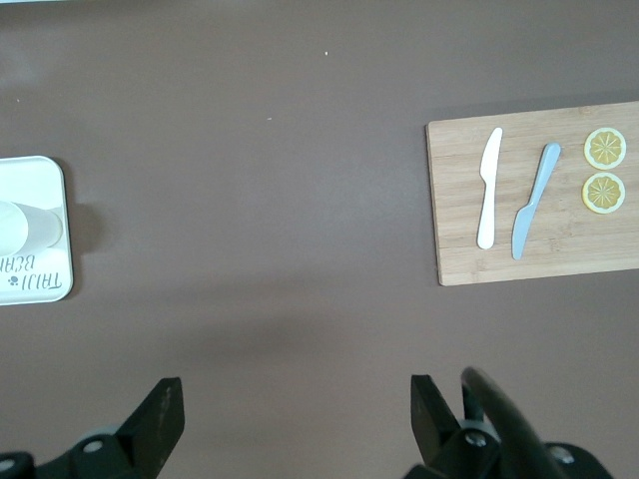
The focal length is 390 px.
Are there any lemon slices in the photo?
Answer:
Yes, there are lemon slices in the photo.
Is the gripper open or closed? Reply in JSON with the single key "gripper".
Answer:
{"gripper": "open"}
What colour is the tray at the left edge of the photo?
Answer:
The tray is white.
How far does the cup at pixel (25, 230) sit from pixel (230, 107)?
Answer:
Approximately 34.1 centimeters.
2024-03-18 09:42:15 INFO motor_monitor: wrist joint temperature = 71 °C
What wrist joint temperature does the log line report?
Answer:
The log line reports a wrist joint temperature of 71 °C.
